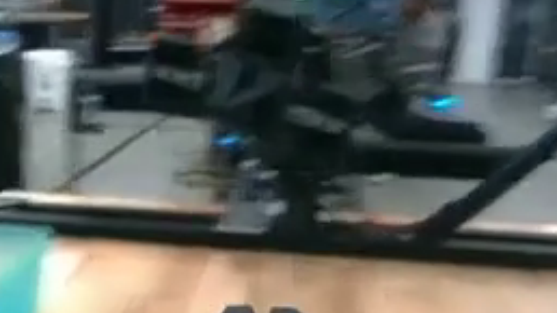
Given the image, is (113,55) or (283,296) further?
(113,55)

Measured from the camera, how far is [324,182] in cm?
77.9

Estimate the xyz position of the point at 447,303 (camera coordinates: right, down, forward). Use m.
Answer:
(0.153, 0.135, 0.652)

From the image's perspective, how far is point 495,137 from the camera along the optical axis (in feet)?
3.782

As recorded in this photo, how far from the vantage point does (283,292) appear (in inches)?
25.50

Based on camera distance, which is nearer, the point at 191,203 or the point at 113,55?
the point at 191,203

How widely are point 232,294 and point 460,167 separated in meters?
0.589

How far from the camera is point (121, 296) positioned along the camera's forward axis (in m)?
0.609

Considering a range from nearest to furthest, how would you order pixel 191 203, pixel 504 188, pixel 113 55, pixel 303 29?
pixel 303 29 < pixel 504 188 < pixel 191 203 < pixel 113 55

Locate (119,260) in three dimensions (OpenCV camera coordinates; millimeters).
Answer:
(-164, 106, 700)

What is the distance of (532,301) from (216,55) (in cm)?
37.1

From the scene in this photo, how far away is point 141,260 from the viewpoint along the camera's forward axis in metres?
0.705

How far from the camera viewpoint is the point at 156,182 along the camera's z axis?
13.048 feet

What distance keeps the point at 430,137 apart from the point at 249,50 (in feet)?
1.914

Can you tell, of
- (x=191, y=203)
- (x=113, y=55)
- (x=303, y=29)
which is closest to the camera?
(x=303, y=29)

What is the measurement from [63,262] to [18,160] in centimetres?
141.4

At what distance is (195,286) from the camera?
65.0cm

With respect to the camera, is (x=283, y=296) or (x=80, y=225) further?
(x=80, y=225)

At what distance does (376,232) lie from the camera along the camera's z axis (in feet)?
2.548

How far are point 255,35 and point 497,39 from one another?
482.8cm

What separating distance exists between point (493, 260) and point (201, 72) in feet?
1.234

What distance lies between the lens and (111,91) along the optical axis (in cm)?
113.8

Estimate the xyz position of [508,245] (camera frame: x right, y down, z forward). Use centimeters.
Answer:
(24.2, 9.6, 77.2)
